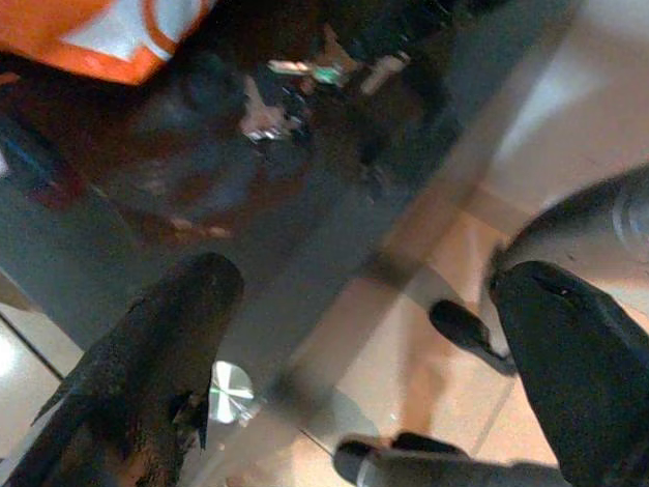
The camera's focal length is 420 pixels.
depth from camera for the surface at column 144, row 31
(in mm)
Roughly 268 millimetres

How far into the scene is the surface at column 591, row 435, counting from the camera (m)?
Roughly 0.068 metres

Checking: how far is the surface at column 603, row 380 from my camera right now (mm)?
Roughly 67 millimetres

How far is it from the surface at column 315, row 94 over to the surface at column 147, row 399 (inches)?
Roughly 9.9 inches

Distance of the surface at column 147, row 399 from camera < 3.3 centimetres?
No

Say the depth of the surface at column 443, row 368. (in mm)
Roughly 715 millimetres

